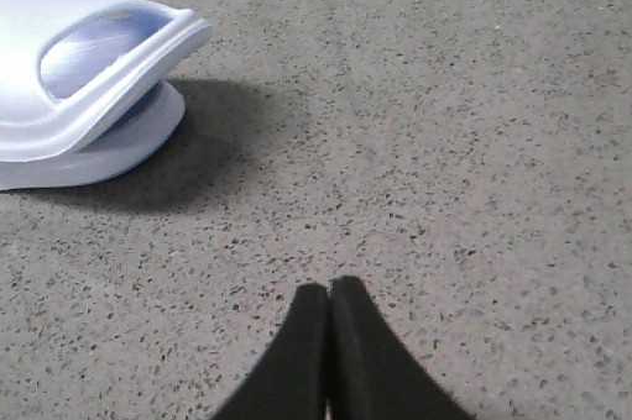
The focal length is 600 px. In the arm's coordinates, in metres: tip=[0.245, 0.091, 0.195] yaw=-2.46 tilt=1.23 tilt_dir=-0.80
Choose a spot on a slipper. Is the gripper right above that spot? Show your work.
Slipper: pixel (38, 66)
Spot straight below the gripper: below the image
Error right in the image ~ -0.115 m
Error up in the image ~ 0.139 m
Image right, in the arm's axes = (cos(yaw), sin(yaw)) = (cos(-2.46), sin(-2.46)) = (-0.777, -0.630)
Image up, in the arm's axes = (-sin(yaw), cos(yaw)) = (0.630, -0.777)
Move = error right * image right + error up * image up = -0.115 * (-0.777, -0.630) + 0.139 * (0.630, -0.777) = (0.177, -0.036) m
New position = tip + move = (0.245, 0.091) + (0.177, -0.036) = (0.422, 0.055) m
Length of the move = sqrt(0.177**2 + (-0.036)**2) = 0.181 m
Lined up (within 0.02 m)? 0.181 >= 0.02, so no
